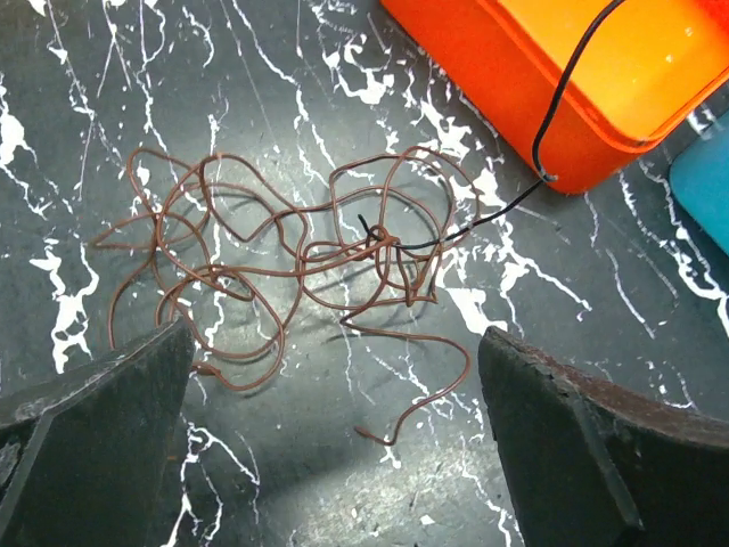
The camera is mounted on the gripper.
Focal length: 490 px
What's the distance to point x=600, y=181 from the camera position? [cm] 28.2 centimeters
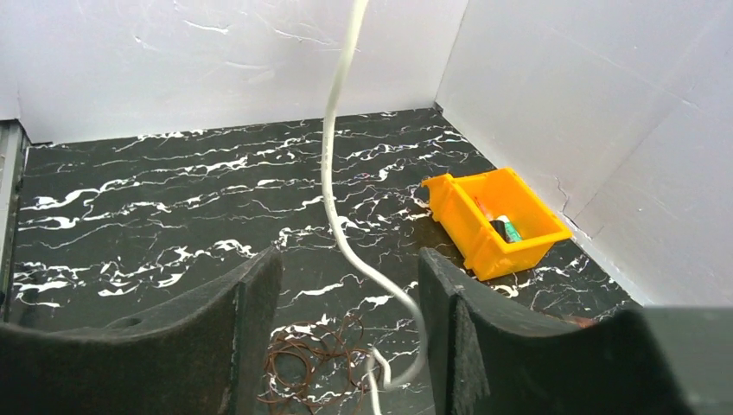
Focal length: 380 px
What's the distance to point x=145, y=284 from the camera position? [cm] 39.7 centimeters
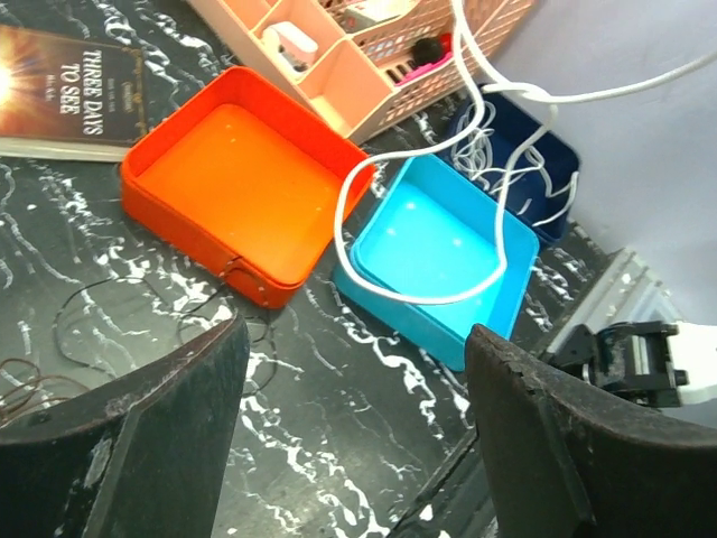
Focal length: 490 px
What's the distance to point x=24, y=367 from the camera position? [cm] 36.2 centimeters
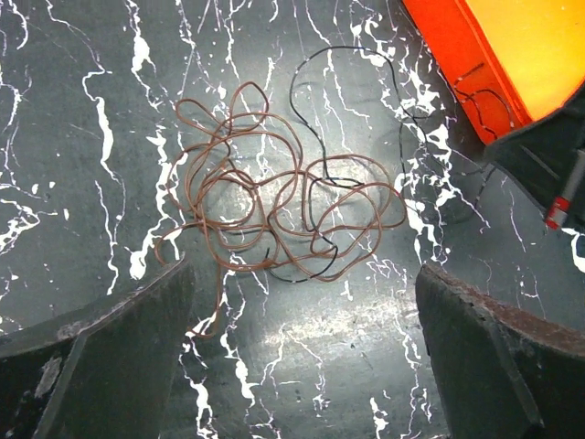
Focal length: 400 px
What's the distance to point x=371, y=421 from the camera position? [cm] 30.6 centimeters
